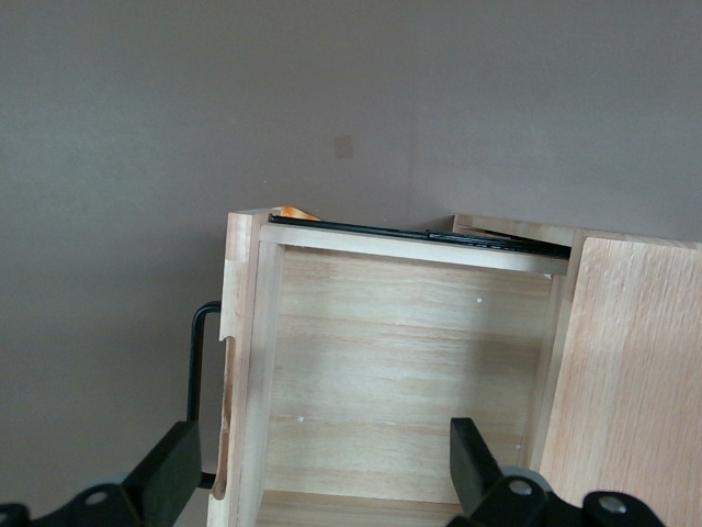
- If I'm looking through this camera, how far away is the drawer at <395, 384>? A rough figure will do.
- 42 centimetres
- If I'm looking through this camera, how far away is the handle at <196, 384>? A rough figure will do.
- 36 centimetres
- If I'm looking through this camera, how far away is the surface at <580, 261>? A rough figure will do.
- 29 centimetres
